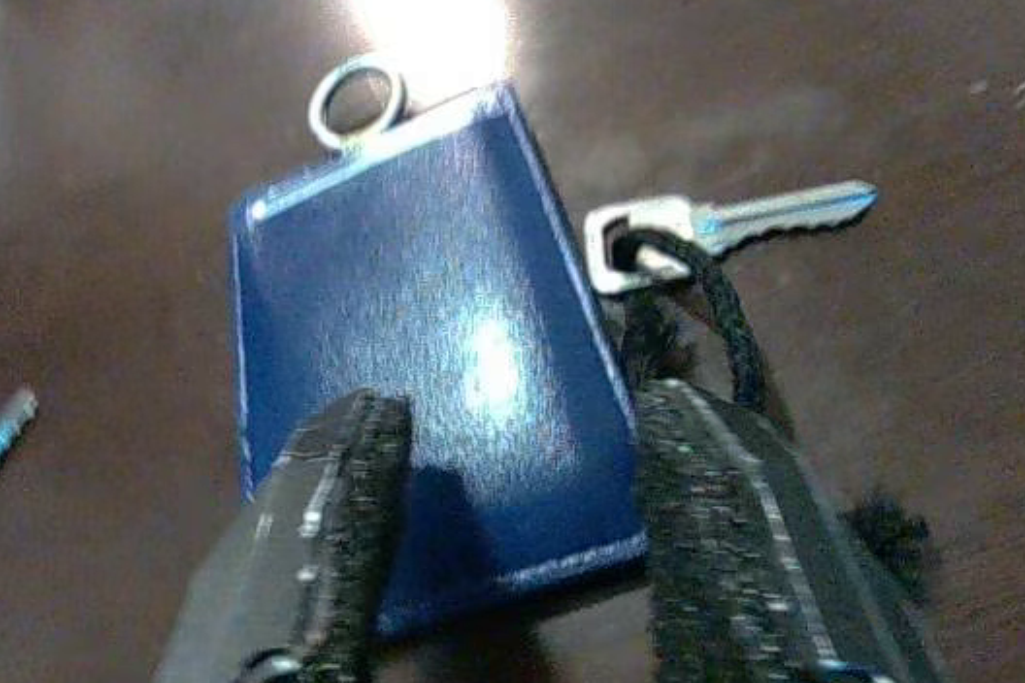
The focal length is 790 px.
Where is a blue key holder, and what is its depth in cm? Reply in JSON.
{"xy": [412, 270], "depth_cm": 14.7}
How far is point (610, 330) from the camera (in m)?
0.13
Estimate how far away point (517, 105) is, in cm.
15.7
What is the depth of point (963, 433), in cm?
10.7
